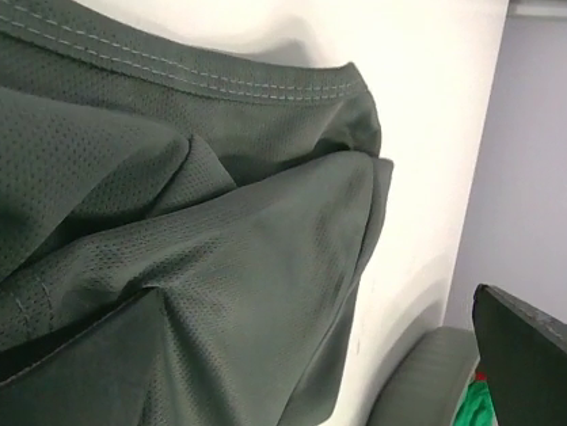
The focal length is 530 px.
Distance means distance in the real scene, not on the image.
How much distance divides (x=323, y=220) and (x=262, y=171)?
0.038 meters

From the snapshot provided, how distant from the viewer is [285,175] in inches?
7.23

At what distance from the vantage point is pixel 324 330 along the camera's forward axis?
23.3 centimetres

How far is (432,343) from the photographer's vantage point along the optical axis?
18.51 inches

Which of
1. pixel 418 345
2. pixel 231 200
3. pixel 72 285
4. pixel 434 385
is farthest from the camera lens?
pixel 418 345

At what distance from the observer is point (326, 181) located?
20.1cm

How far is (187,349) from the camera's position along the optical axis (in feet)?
0.504

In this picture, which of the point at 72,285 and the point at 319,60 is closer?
the point at 72,285

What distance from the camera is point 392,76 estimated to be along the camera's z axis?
281 mm

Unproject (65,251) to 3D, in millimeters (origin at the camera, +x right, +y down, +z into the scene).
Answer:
(-46, 8, 115)

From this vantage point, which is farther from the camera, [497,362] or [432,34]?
[432,34]

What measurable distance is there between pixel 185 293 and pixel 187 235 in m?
0.017

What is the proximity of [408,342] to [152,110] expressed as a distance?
39.1 centimetres

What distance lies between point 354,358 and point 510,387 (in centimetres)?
23.8

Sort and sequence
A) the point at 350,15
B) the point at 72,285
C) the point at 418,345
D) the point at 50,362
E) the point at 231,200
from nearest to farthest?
the point at 50,362
the point at 72,285
the point at 231,200
the point at 350,15
the point at 418,345

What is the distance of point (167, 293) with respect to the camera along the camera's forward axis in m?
0.140

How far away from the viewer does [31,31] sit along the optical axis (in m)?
0.104

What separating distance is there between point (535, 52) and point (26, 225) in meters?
0.607

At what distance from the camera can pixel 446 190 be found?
0.459 metres

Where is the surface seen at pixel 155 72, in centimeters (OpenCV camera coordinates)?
(-3.0, -3.3, 13.0)

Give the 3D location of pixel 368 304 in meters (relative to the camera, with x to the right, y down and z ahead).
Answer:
(0.054, 0.059, 0.340)

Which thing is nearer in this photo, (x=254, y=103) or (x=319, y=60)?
(x=254, y=103)

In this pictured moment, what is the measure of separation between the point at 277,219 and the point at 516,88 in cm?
51.5
